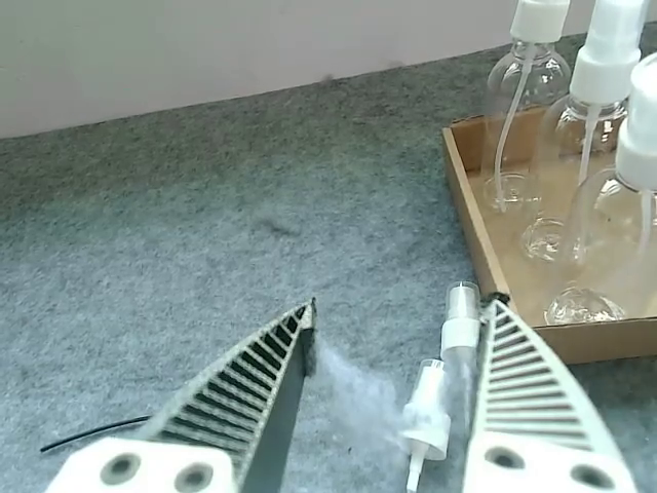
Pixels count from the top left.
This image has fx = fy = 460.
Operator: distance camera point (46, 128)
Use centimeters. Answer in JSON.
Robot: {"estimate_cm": 48.2}
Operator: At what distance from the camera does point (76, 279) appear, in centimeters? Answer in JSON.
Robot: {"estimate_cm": 33.4}
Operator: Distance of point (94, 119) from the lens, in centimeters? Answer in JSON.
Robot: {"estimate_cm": 47.4}
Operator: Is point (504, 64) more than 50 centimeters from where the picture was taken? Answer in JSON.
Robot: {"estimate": false}
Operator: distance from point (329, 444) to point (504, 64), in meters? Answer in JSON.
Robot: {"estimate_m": 0.209}
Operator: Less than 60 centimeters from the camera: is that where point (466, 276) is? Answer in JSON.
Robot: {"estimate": true}
